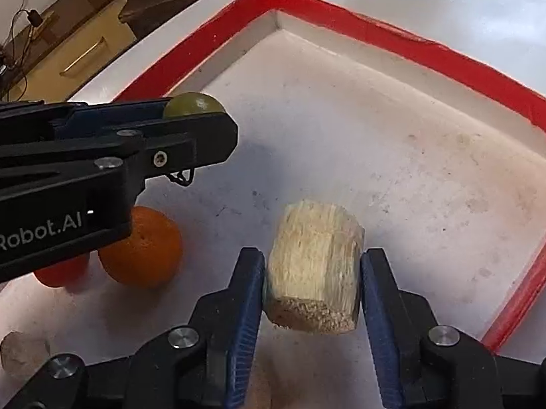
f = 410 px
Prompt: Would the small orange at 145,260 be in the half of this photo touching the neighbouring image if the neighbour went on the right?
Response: No

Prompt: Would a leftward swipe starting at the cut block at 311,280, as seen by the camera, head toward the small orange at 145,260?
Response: Yes

